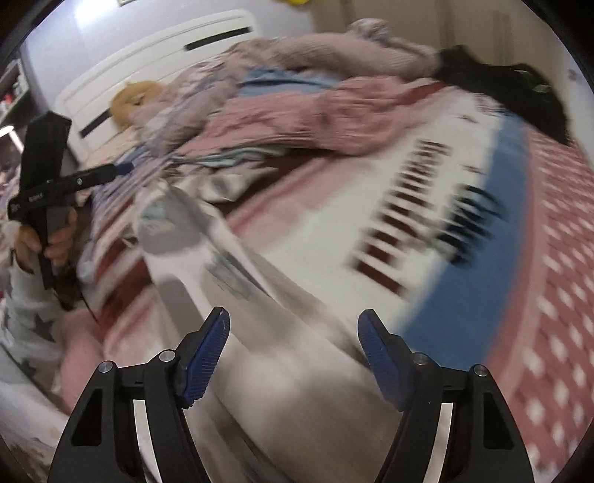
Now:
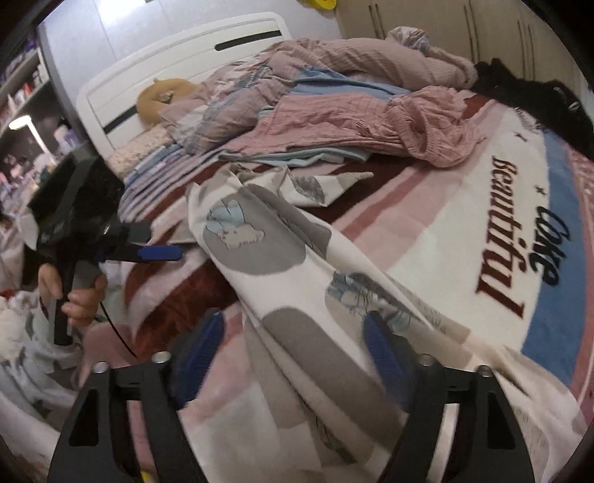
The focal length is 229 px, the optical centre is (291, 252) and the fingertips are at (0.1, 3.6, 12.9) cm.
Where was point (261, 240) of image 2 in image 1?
[173, 231]
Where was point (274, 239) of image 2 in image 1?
[181, 229]
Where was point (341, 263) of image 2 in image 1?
[217, 246]
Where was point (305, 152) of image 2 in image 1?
[231, 153]
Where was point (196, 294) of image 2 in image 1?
[136, 277]
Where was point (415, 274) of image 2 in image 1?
[287, 253]
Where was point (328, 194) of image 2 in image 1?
[231, 189]
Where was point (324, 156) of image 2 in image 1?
[246, 155]
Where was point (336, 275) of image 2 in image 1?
[217, 255]
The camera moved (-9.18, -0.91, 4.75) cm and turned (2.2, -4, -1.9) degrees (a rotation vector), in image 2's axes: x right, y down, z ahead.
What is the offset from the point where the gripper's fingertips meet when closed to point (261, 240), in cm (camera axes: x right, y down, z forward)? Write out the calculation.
Same point in image 1: (173, 231)
Lens distortion: too large to triangulate
Estimated depth ≈ 19.3 cm
Right of the camera = (x - centre x) * depth / focal length = (261 - 291) * 19.3 / 229 = -2.5 cm
Down from the camera = (y - centre y) * depth / focal length = (240 - 252) * 19.3 / 229 = -1.0 cm
From the fingertips = (right, down, depth) - fingertips = (-2.5, -1.0, 19.3) - (0.1, 3.6, 12.9) = (-2.6, -4.6, 6.4) cm
Between the fingers? no
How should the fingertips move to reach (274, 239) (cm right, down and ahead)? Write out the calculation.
Same point in image 1: (181, 229)
Lens distortion: too large to triangulate
Estimated depth ≈ 19.1 cm
Right of the camera = (x - centre x) * depth / focal length = (274 - 291) * 19.1 / 229 = -1.4 cm
Down from the camera = (y - centre y) * depth / focal length = (239 - 252) * 19.1 / 229 = -1.1 cm
From the fingertips = (right, down, depth) - fingertips = (-1.4, -1.1, 19.1) - (0.1, 3.6, 12.9) = (-1.5, -4.7, 6.2) cm
Between the fingers? no
